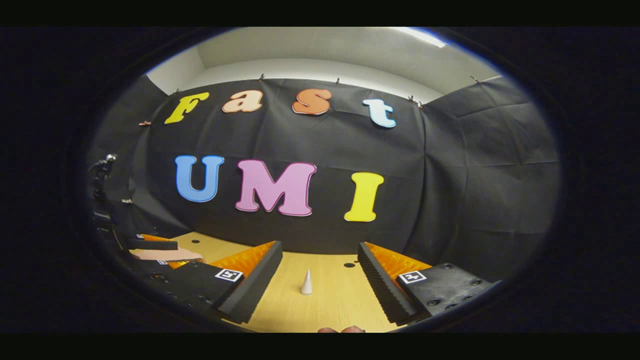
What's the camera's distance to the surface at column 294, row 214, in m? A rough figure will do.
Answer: About 0.72 m.
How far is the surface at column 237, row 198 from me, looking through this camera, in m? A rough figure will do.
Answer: That's 0.70 m.
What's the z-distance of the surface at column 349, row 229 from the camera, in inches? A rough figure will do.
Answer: The surface at column 349, row 229 sits about 30 in away.
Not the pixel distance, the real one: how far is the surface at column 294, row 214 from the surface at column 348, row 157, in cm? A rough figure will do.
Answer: Somewhere around 41 cm.
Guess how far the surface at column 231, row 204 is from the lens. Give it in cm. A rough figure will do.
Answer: 69 cm, roughly.
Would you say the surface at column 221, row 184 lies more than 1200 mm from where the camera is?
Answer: No.
